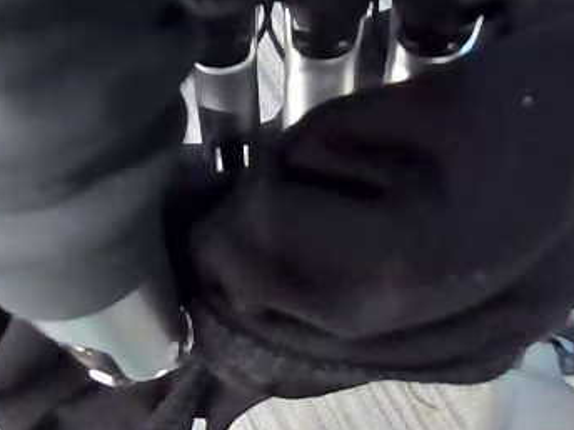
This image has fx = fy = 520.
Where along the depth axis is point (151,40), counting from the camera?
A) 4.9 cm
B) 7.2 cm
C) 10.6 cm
B
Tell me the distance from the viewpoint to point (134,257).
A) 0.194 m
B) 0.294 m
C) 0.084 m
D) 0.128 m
C
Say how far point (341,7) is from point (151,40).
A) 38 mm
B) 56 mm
A
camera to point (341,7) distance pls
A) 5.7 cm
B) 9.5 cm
B
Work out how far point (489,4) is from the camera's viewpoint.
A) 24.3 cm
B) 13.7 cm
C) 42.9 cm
B
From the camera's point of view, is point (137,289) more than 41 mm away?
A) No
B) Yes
B
